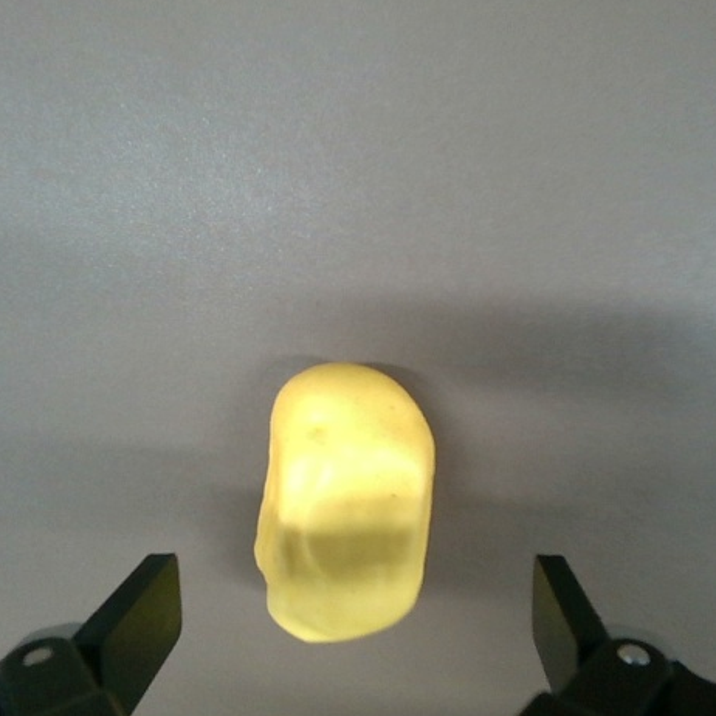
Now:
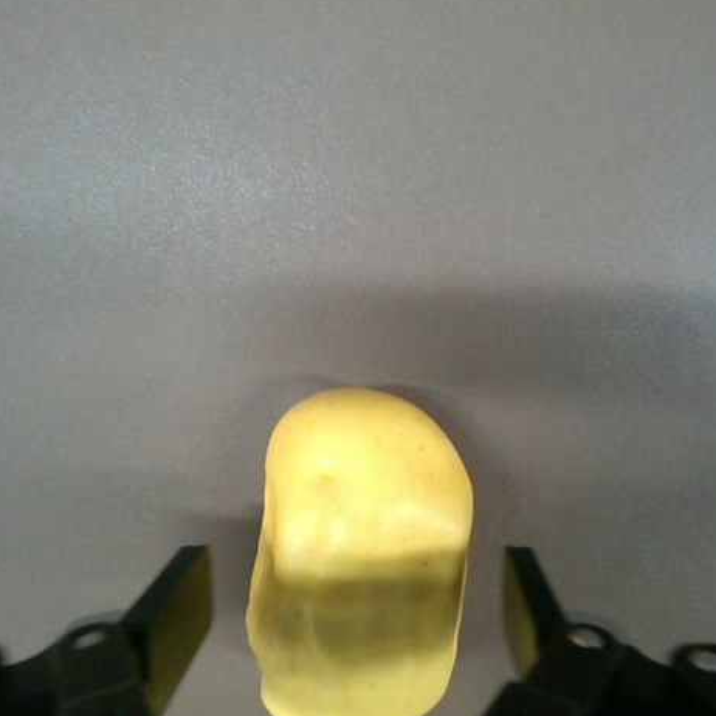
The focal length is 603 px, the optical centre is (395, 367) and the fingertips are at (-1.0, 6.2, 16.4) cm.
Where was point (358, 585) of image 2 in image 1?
[341, 514]
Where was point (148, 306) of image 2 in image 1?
[175, 299]
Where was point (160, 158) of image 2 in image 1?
[186, 180]
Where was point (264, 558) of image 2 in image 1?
[269, 494]
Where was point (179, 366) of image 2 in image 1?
[197, 348]
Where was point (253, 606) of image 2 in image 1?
[260, 533]
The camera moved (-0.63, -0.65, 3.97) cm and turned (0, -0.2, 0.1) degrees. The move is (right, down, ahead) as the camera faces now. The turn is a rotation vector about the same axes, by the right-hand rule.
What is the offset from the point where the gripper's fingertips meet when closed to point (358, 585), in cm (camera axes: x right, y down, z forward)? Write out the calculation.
In image 1: (341, 514)
Lens distortion: small
With the camera's turn undone = (341, 514) rotated by (0, 0.2, -0.1) degrees = (343, 514)
Parallax in y = 514 - 585 = -71 px
Pixels from centre = 514 - 367 = 147 px
Depth = (focal length * move down - pixels from centre * move ahead) / parallax = (603 * (-0.65) - 147 * 3.97) / (-71) = (-391.95 - 583.59) / (-71) = -975.54 / (-71) = 13.7 cm
Right of the camera = (x - centre x) * depth / focal length = (358 - 395) * 13.7 / 603 = -0.8 cm
Down from the camera = (y - centre y) * depth / focal length = (585 - 367) * 13.7 / 603 = 5.0 cm
From the fingertips = (right, down, depth) - fingertips = (-0.8, 5.0, 13.7) - (-1.0, 6.2, 16.4) = (0.2, -1.2, -2.7) cm
Between the fingers? maybe
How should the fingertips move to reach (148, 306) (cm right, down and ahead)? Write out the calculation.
In image 1: (175, 299)
Lens distortion: small
With the camera's turn undone = (175, 299) rotated by (0, 0.2, -0.1) degrees = (177, 299)
Parallax in x = 177 - 148 = 29 px
Pixels from centre = 177 - 395 = -218 px
Depth = (focal length * move right - pixels from centre * move ahead) / parallax = (603 * (-0.63) - (-218) * 3.97) / 29 = (-379.89 - (-865.46)) / 29 = 485.57 / 29 = 16.7 cm
Right of the camera = (x - centre x) * depth / focal length = (148 - 395) * 16.7 / 603 = -6.8 cm
Down from the camera = (y - centre y) * depth / focal length = (306 - 367) * 16.7 / 603 = -1.7 cm
From the fingertips = (right, down, depth) - fingertips = (-6.8, -1.7, 16.7) - (-1.0, 6.2, 16.4) = (-5.8, -7.9, 0.3) cm
Between the fingers? no
